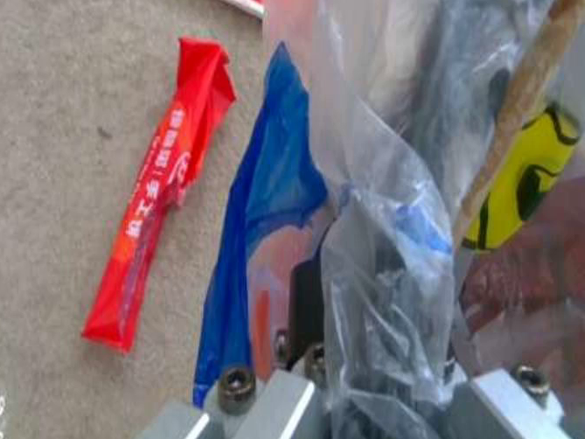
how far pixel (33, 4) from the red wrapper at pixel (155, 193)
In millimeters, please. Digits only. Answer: 170
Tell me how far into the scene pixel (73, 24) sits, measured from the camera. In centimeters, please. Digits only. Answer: 41.4
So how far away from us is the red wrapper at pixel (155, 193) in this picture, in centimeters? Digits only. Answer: 38.7
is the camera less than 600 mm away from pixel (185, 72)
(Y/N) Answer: Y
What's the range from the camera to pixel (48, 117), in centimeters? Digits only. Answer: 38.9
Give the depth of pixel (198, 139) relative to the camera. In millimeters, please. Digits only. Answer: 407
